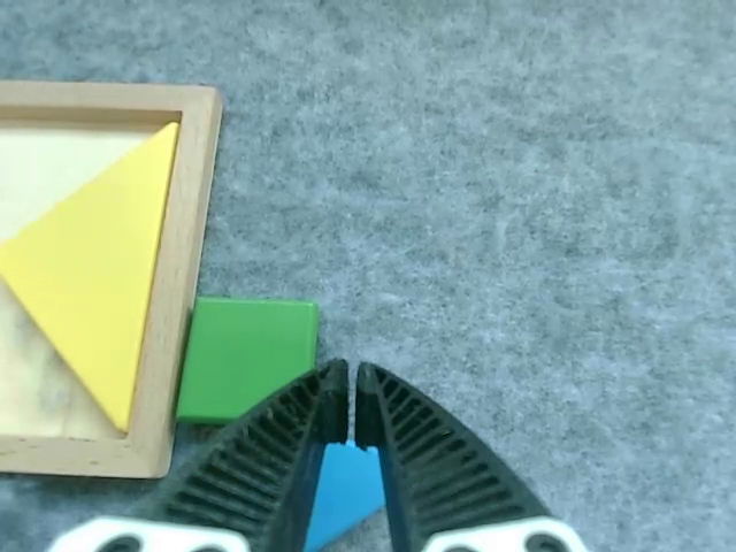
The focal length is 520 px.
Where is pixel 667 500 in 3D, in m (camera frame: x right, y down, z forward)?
(0.077, 0.061, 0.141)

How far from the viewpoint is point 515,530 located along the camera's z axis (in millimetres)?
76

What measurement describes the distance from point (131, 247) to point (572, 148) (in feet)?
0.47

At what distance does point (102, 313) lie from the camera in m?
0.15

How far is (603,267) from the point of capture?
0.16m

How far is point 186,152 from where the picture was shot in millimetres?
165

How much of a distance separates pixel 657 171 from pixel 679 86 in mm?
36

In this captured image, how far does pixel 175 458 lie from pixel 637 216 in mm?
157

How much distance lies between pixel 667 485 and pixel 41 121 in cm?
22.3

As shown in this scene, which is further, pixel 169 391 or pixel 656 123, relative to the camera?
pixel 656 123

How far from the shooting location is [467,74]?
183 mm

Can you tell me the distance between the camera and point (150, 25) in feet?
0.62

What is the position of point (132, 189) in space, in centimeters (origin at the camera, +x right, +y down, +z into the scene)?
(-7.7, -2.7, 15.9)

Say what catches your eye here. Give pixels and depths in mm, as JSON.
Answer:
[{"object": "yellow triangle", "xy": [86, 265], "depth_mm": 152}, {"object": "green square", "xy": [247, 358], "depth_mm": 145}, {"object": "wooden tray", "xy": [174, 346], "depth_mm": 146}]

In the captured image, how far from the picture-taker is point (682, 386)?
0.15 metres

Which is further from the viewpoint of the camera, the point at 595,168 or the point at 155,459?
the point at 595,168

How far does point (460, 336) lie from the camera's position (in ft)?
0.51
